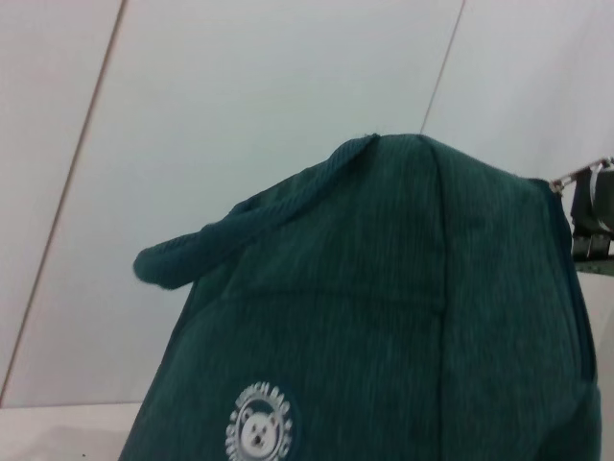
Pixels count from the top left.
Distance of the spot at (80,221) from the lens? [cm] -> Close to 39.6 cm.
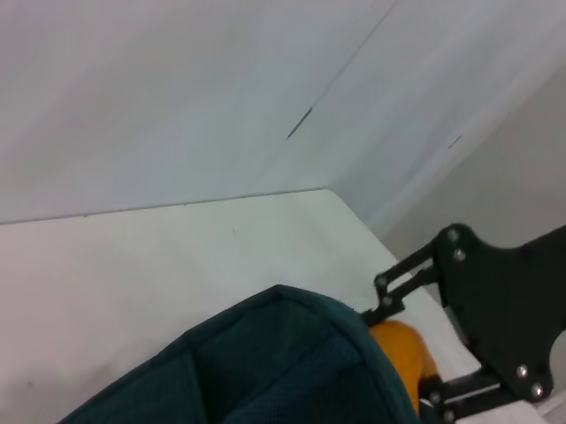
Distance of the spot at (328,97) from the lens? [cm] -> Close to 58.7 cm.
